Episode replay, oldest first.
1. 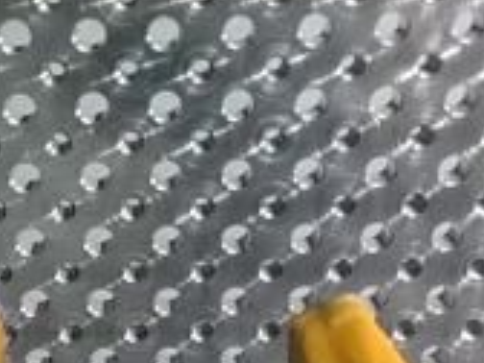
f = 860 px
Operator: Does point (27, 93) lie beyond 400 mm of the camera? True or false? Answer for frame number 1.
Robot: false
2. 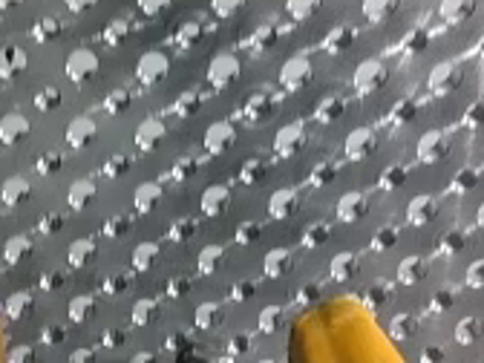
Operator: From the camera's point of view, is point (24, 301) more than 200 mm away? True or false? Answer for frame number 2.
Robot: true
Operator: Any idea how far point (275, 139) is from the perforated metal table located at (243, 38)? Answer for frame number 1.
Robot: around 31 mm
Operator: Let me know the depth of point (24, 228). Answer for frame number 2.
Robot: around 259 mm
